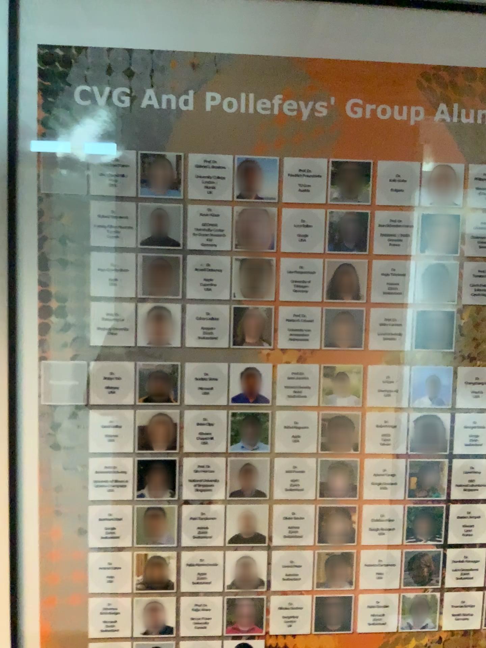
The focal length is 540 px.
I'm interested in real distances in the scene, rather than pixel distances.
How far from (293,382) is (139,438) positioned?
0.89 feet

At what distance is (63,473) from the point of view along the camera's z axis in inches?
35.0

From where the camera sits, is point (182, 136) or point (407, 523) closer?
point (182, 136)

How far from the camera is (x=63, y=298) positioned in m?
0.87

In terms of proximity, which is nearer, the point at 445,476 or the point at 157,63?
the point at 157,63

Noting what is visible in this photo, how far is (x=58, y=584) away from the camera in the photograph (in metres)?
0.90

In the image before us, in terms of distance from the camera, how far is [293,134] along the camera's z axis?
0.87 meters

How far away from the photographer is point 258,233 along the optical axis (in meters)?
0.88

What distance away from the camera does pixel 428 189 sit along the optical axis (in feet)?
2.93

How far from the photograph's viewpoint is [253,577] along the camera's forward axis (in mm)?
922

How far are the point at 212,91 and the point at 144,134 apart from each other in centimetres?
13

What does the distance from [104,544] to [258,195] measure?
63 cm

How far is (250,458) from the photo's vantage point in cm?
91

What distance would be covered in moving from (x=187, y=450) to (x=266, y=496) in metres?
0.15

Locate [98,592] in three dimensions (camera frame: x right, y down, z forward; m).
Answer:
(-0.24, 0.46, 0.91)

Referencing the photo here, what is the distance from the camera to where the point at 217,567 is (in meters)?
0.92

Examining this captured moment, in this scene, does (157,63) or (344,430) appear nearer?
(157,63)

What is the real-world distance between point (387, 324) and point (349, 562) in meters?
0.41

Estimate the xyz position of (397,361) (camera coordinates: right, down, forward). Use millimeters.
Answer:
(261, 76, 912)

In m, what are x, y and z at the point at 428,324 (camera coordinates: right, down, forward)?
(0.31, 0.01, 0.91)

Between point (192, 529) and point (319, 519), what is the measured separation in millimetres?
214
